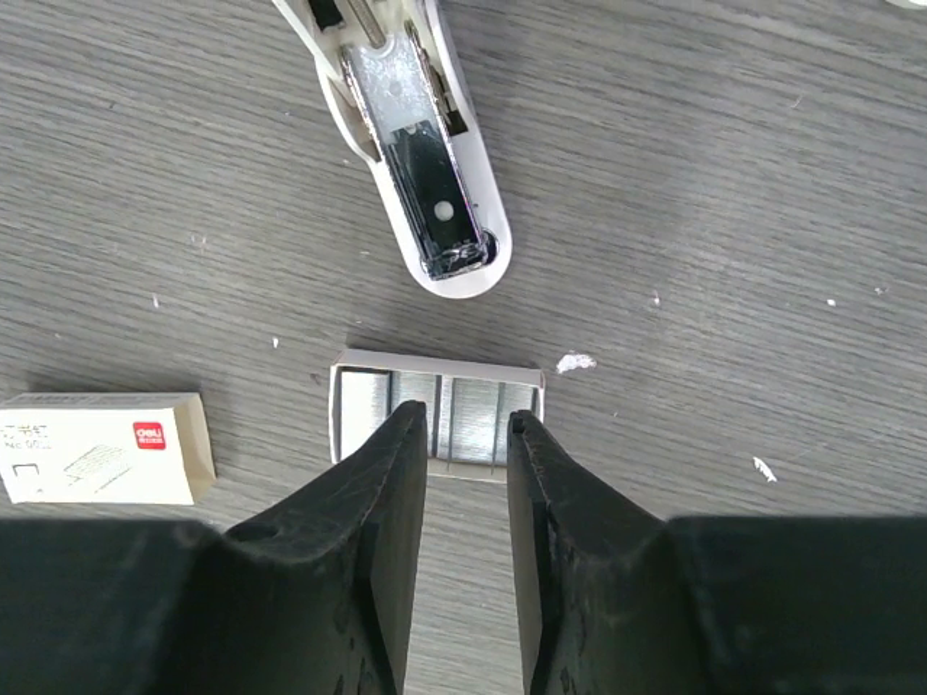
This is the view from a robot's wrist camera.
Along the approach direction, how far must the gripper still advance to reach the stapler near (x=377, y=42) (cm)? It's 4.5 centimetres.
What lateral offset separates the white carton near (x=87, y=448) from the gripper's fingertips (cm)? Close to 10.5 centimetres to the left.
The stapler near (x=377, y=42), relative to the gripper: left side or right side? Left, I think.
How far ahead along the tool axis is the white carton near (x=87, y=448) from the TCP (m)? 0.006 metres more.
